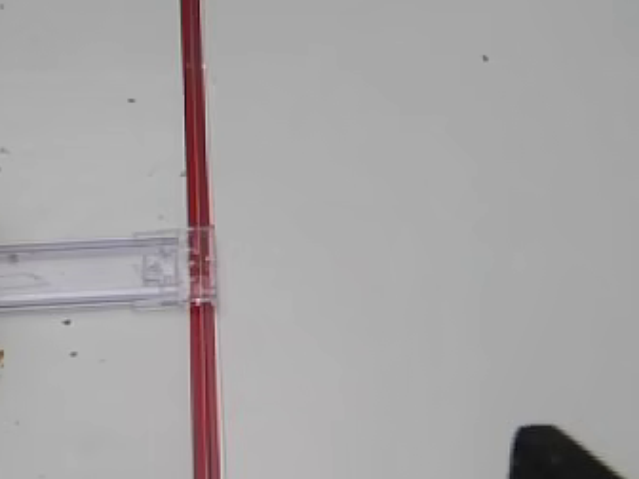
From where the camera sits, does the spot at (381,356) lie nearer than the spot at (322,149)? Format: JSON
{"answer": true}
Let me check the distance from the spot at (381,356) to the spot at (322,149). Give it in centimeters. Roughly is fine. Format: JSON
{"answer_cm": 10}
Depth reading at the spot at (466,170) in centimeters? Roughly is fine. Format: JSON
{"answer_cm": 40}
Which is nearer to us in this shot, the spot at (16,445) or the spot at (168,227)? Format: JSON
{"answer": "spot at (16,445)"}
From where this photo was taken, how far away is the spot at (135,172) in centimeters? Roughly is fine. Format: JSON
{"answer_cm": 40}
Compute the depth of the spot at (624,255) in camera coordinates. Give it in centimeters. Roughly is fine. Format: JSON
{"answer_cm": 38}
